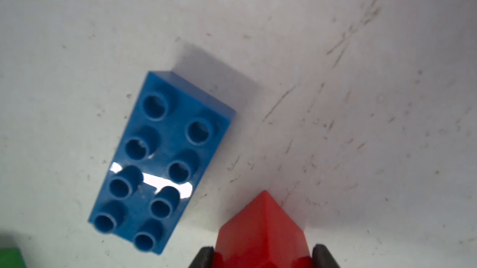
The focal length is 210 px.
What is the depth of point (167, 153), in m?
0.078
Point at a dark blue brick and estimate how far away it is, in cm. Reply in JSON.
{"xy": [162, 162], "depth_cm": 7.9}
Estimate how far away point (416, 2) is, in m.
0.083
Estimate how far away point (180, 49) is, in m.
0.085
